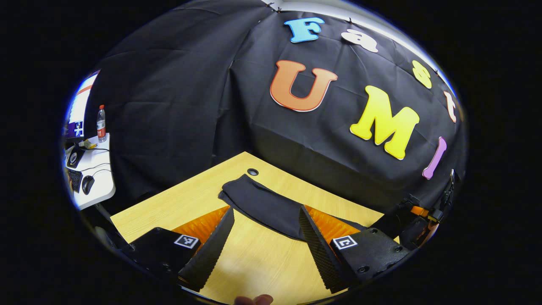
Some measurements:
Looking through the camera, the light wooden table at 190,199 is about 13.7 inches away.
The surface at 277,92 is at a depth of 24.2 inches.
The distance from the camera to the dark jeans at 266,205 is 17.3 inches.
